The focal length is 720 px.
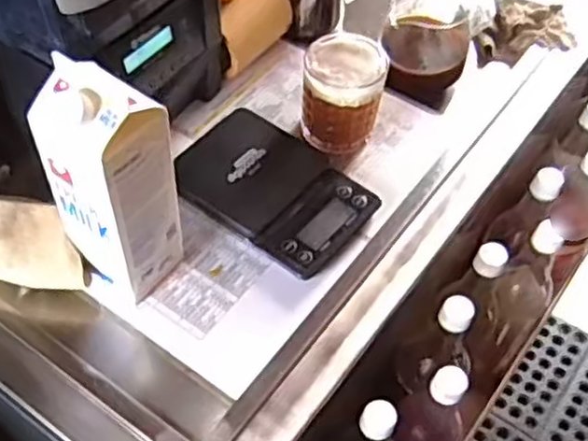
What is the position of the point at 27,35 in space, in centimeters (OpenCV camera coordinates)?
(-22.1, -15.2, 59.8)

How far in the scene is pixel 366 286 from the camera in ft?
2.208

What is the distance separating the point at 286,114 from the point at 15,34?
0.995 feet

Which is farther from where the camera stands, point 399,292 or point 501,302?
point 501,302

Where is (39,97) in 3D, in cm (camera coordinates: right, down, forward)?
(-18.1, -8.6, 51.1)

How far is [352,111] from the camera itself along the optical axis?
0.732m

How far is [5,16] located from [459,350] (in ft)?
1.797

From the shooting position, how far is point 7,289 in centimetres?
65.1

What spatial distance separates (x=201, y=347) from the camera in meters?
0.625

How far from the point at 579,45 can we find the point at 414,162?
28.2cm

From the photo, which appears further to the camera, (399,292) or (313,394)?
(399,292)

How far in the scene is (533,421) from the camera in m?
1.425

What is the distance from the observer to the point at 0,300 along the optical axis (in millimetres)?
642

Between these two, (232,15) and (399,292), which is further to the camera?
(232,15)

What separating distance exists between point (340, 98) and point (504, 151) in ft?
0.673

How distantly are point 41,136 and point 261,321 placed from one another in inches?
9.75

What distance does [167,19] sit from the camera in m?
0.687

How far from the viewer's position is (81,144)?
51.0cm

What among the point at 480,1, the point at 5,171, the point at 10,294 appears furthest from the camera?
the point at 480,1

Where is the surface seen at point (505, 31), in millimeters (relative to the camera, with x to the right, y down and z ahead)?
(260, -231, 925)

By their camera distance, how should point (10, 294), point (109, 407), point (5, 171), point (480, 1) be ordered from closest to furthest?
point (109, 407), point (10, 294), point (5, 171), point (480, 1)

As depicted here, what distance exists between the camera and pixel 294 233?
2.278 ft

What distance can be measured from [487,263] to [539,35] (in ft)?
1.048
